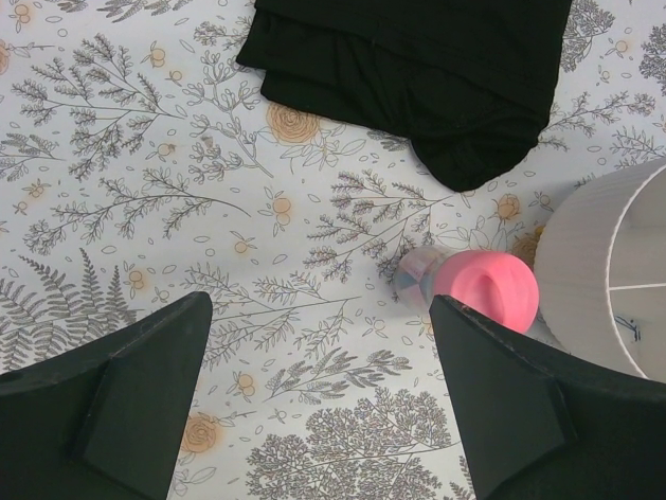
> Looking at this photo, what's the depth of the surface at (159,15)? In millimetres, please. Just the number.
298
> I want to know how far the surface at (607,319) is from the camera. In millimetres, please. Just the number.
223
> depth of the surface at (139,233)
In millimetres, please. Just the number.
296
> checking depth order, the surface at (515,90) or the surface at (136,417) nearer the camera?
surface at (136,417)
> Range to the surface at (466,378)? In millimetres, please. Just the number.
117
